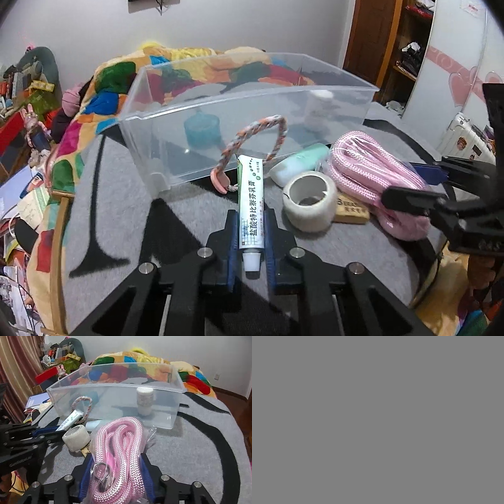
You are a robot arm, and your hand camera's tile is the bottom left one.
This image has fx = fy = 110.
Q: Can you estimate how wide the white bottle at (144, 402) actually is?
A: Around 0.023 meters
